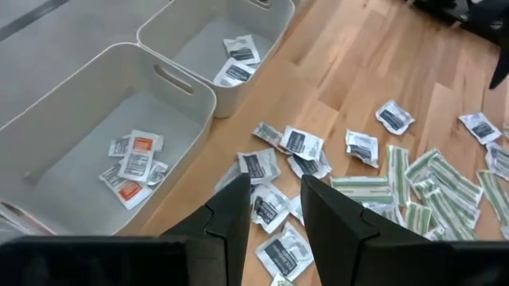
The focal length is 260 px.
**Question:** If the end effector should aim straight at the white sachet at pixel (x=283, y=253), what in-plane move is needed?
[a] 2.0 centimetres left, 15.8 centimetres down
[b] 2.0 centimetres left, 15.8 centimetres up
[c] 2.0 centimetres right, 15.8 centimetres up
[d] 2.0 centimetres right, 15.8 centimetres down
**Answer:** [d] 2.0 centimetres right, 15.8 centimetres down

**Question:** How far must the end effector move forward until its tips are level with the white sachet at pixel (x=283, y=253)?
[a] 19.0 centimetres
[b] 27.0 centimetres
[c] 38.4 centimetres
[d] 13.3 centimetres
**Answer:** [d] 13.3 centimetres

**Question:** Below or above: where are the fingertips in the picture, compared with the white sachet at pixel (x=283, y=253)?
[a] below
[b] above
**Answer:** [b] above

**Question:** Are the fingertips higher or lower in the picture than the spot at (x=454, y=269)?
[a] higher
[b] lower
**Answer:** [a] higher

